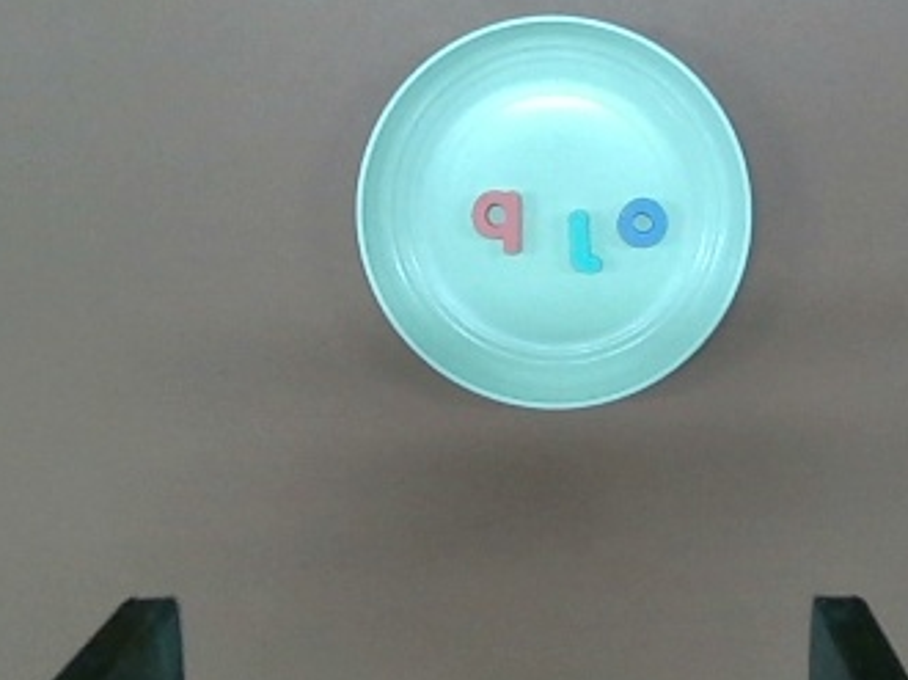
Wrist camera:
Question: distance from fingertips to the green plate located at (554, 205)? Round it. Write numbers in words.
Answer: Thirty-nine centimetres

